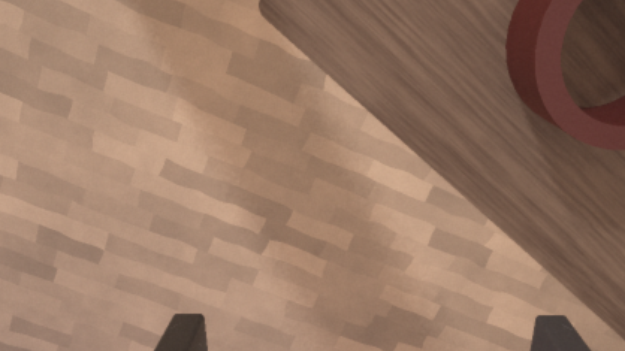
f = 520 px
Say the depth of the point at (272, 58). 29.9 centimeters
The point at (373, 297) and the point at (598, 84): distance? 19.1 centimeters
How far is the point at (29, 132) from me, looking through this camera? 32.2 centimeters
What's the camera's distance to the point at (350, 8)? 28.8 centimeters
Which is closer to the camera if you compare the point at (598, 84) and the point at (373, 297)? the point at (598, 84)
